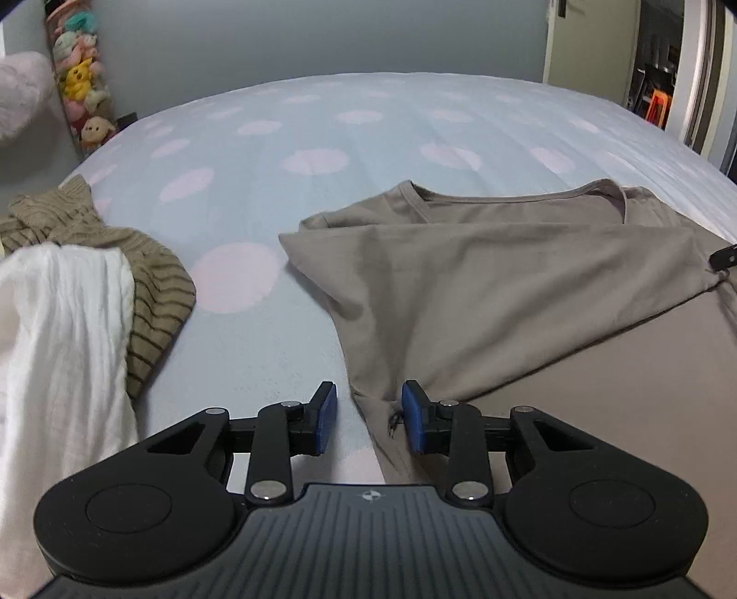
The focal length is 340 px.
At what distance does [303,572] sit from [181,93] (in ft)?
6.036

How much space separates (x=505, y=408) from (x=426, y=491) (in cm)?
11.2

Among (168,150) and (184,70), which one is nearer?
(168,150)

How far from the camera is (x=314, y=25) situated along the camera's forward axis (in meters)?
1.134

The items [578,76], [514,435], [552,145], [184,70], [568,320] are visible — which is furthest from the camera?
[578,76]

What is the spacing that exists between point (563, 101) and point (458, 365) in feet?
2.982

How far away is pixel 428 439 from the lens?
10.0cm

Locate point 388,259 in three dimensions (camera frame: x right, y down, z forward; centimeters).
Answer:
(1.2, -3.1, 21.3)

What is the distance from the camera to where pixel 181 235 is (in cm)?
26.4

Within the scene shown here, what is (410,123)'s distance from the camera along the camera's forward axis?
0.444 meters

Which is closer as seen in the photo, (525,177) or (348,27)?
(525,177)

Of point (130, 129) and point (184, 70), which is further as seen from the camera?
point (184, 70)

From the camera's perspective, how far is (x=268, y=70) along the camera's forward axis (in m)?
1.253

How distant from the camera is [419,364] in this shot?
0.571ft

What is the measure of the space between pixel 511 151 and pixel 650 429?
0.368m

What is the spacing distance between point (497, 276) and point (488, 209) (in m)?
0.085

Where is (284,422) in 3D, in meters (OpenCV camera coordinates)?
(-0.024, 0.032, 0.091)

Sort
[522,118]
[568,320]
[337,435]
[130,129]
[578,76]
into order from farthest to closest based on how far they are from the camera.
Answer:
[578,76] > [130,129] > [522,118] > [568,320] > [337,435]

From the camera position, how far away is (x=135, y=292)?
0.563ft

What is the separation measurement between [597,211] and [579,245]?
3.75 inches

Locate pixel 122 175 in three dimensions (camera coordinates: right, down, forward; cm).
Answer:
(-37.6, -20.4, 39.4)

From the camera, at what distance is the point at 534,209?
0.274 m

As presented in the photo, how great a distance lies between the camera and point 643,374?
0.165 m
